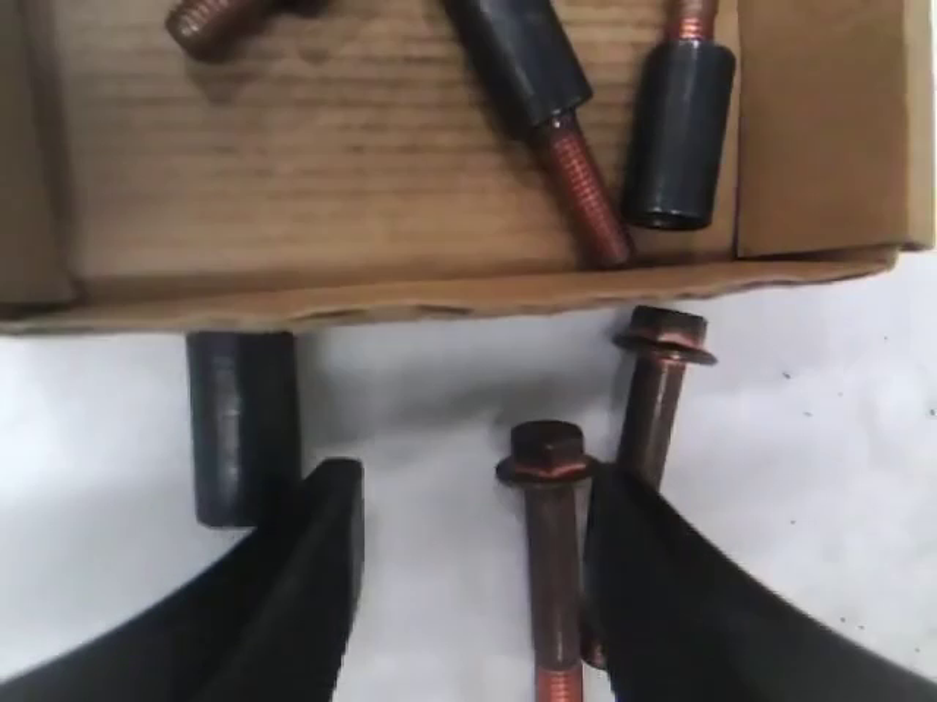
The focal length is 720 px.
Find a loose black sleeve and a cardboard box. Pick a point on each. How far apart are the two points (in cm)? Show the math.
Loose black sleeve: pixel (242, 424), depth: about 12.0 cm
Cardboard box: pixel (441, 293), depth: about 11.5 cm
Offset across the image: about 4.0 cm
Depth offset = 12.0 - 11.5 = 0.5 cm
Total distance = sqrt(offset across the image^2 + depth offset^2) = sqrt(4.0^2 + 0.5^2) = 4.0 cm
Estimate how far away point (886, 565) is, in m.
0.17
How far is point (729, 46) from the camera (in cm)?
15.5
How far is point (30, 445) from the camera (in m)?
0.12
